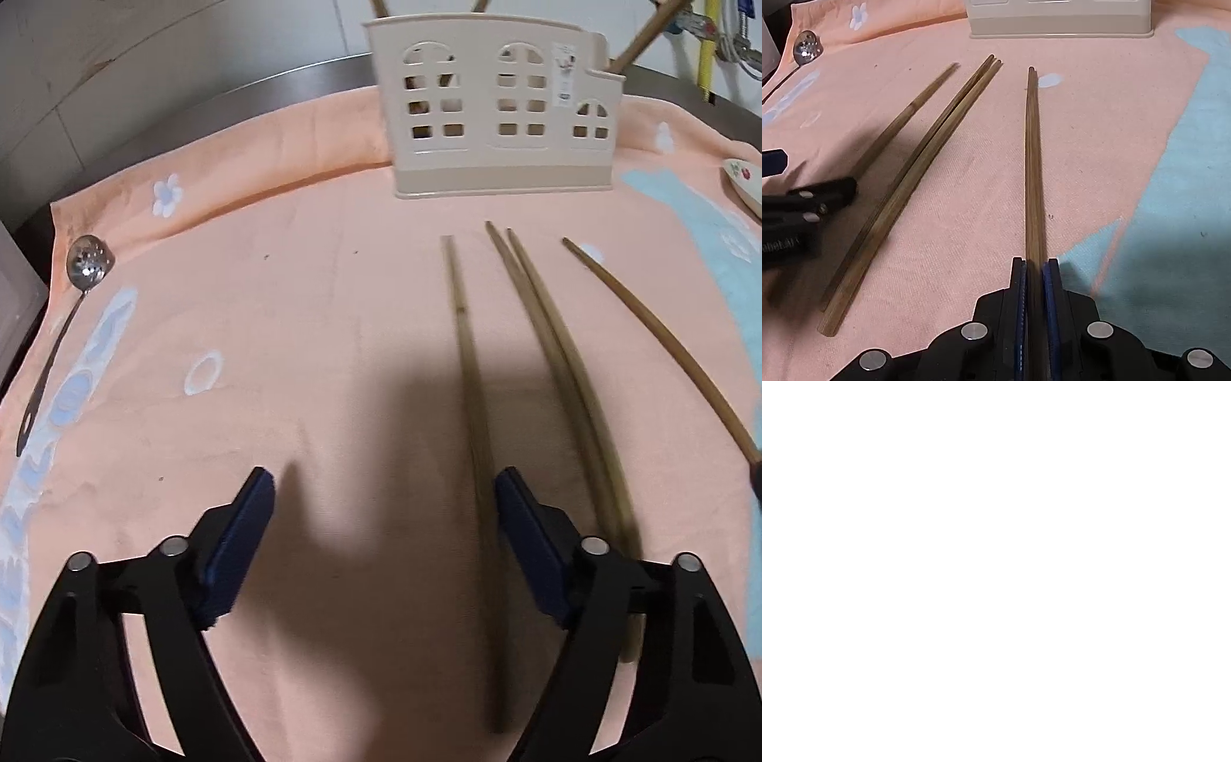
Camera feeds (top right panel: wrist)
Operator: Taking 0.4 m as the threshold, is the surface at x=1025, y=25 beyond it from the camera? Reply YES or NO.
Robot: NO.
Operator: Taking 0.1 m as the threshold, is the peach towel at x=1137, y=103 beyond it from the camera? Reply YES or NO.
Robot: YES.
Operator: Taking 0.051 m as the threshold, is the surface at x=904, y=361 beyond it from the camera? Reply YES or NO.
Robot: YES.
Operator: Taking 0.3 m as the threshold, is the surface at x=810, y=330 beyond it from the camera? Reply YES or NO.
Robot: NO.
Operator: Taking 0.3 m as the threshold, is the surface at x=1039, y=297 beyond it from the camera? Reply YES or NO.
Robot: NO.
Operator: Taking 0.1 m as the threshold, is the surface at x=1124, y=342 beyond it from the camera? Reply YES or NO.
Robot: NO.
